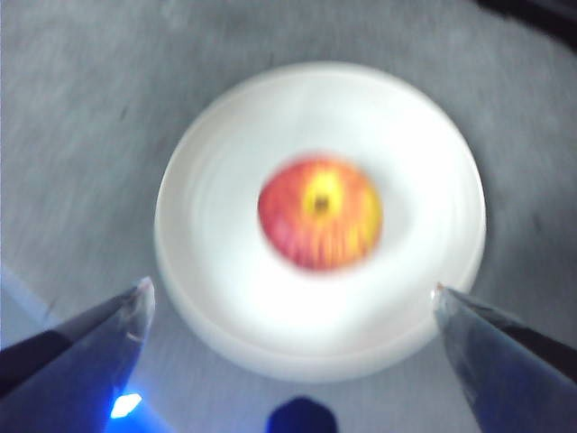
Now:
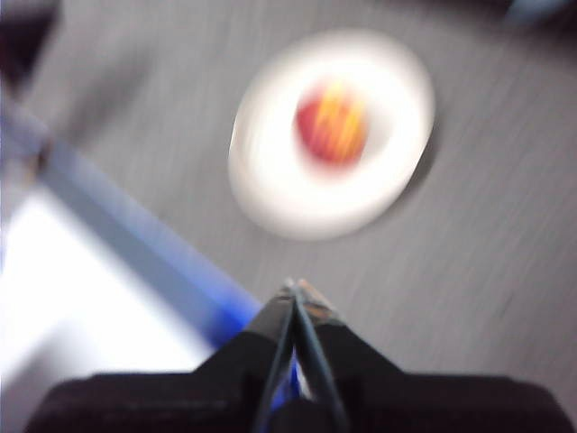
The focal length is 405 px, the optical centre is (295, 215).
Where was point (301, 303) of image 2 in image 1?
on the gripper
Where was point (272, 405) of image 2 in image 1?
on the gripper
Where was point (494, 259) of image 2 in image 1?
out of view
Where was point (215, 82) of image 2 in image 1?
[145, 65]
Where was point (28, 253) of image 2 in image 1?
out of view
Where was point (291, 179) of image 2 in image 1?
[257, 264]
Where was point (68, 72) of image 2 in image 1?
out of view
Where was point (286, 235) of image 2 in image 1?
[243, 363]
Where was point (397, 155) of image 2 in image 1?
[431, 246]
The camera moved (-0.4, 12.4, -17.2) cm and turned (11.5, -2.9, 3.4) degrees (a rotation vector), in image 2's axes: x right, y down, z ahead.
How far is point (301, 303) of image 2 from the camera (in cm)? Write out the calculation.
Same point in image 1: it moves with the camera, so can't triangulate
Depth ≈ 11.3 cm
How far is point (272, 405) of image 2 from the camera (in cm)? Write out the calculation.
Same point in image 1: it moves with the camera, so can't triangulate
Depth ≈ 8.5 cm
